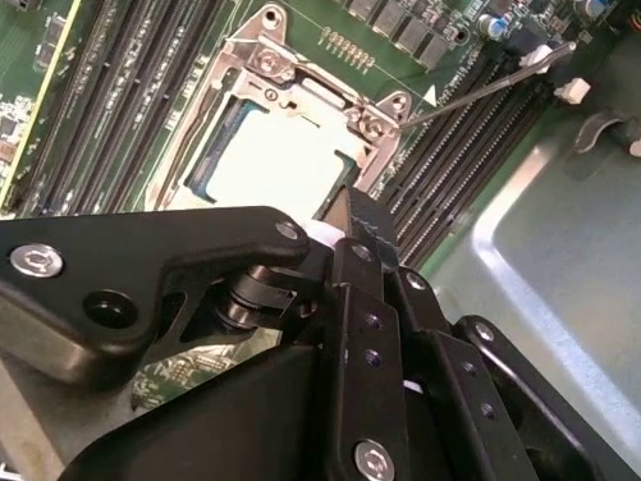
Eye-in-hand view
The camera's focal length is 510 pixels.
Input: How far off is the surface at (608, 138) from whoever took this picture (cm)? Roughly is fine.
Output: 18 centimeters
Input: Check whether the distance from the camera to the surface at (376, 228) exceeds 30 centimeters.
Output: no
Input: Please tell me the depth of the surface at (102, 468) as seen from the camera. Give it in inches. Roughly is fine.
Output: 2 inches
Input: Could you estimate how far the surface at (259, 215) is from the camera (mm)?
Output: 115 millimeters
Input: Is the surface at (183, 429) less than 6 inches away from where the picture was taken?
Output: yes
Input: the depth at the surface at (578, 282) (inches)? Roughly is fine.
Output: 7 inches
